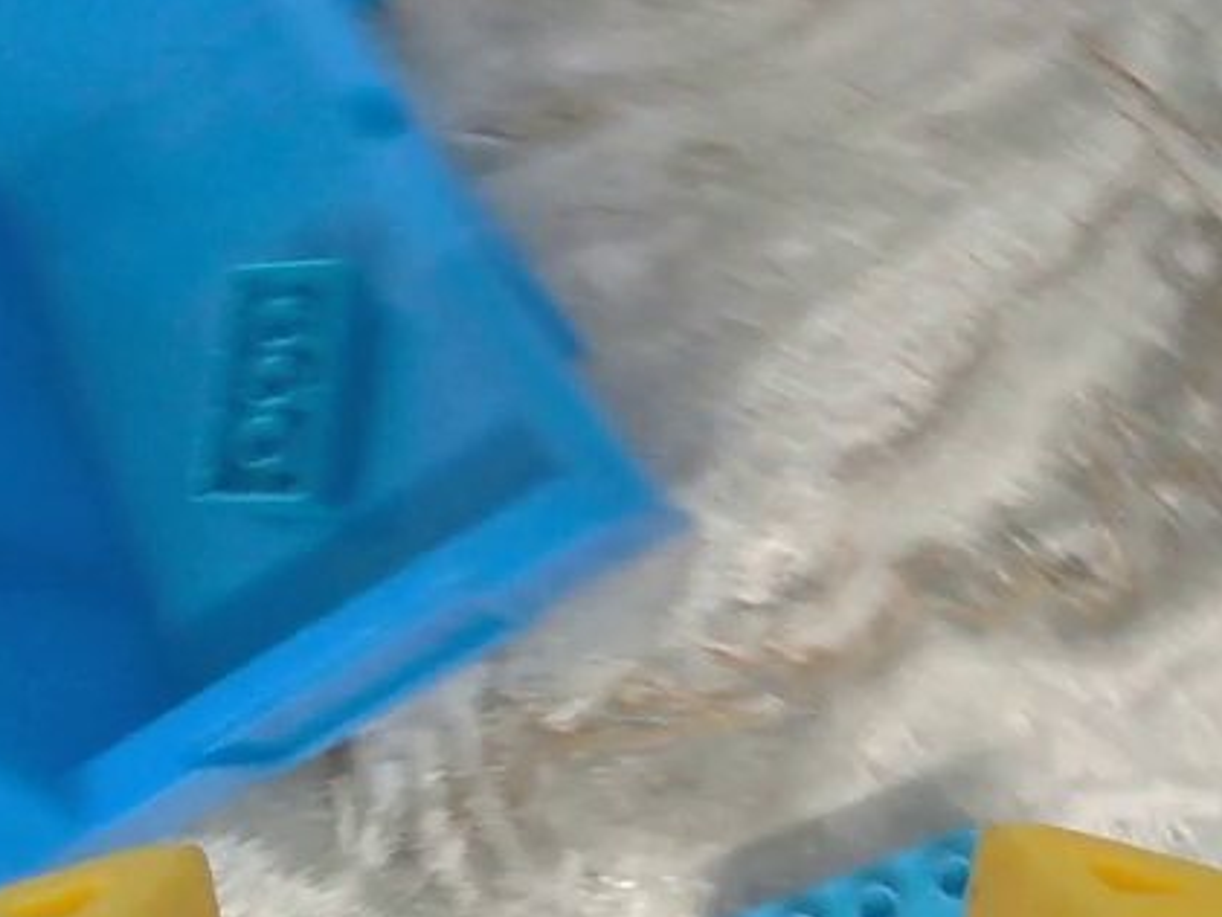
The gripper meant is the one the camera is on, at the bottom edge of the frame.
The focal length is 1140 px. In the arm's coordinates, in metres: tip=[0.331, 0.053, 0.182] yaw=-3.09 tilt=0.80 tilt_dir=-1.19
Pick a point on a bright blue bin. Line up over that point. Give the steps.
Bright blue bin: pixel (15, 68)
Going straight down, the gripper lands at: (834, 836)
Offset right in the image ≈ -0.213 m
Offset up in the image ≈ 0.217 m
Image right, in the arm's axes = (cos(yaw), sin(yaw)) = (cos(-3.09), sin(-3.09)) = (-0.999, -0.052)
Image up, in the arm's axes = (-sin(yaw), cos(yaw)) = (0.052, -0.999)
Move = offset right × image right + offset up × image up = -0.213 × (-0.999, -0.052) + 0.217 × (0.052, -0.999) = (0.224, -0.206) m
Goal = tip + move = (0.331, 0.053) + (0.224, -0.206) = (0.555, -0.153) m
Distance to move = √(0.224² + (-0.206)²) = 0.304 m
Lined up to begin with (within 0.02 m)? 0.304 ≥ 0.02, so no
